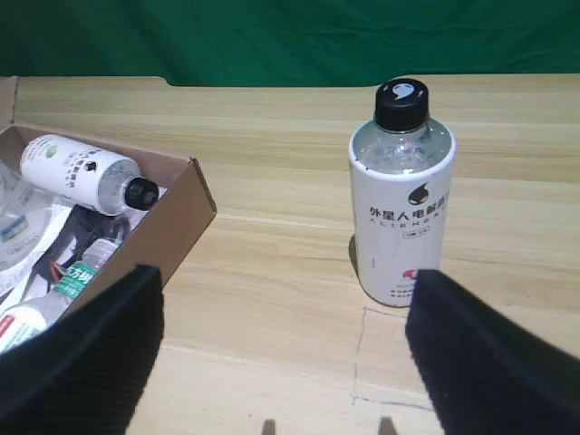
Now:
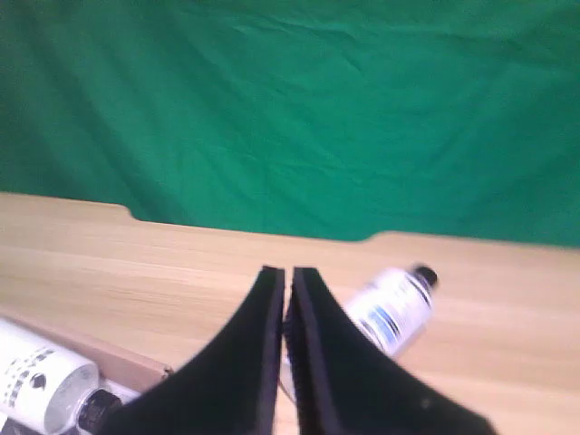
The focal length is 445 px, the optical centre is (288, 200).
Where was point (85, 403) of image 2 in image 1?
[128, 186]
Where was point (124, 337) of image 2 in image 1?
hidden
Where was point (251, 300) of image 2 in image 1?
on the gripper
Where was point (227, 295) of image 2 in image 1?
[253, 134]
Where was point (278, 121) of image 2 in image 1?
out of view
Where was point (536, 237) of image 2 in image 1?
hidden
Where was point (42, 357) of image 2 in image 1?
[92, 152]
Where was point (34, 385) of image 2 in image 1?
[88, 169]
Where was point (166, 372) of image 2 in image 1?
[191, 160]
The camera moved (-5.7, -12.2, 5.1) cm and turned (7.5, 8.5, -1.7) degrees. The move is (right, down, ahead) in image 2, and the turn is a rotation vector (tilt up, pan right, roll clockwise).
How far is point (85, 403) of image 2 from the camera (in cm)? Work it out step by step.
In image 1: (128, 186)
Lens distortion: small
Corrected for the turn = (128, 186) rotated by (-7.5, -8.5, 1.7) degrees = (47, 239)
Disparity in y = 239 − 403 = -164 px
Pixels from centre = 239 − 200 = 39 px
Depth = (focal length × move down − pixels from centre × move ahead) ÷ disparity = (445 × (-12.2) − 39 × 5.1) ÷ (-164) = (-5429 − 198.9) ÷ (-164) = -5627.9 ÷ (-164) = 34.3 cm
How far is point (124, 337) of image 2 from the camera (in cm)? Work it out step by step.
In image 1: hidden, so can't triangulate
Depth ≈ 46.8 cm
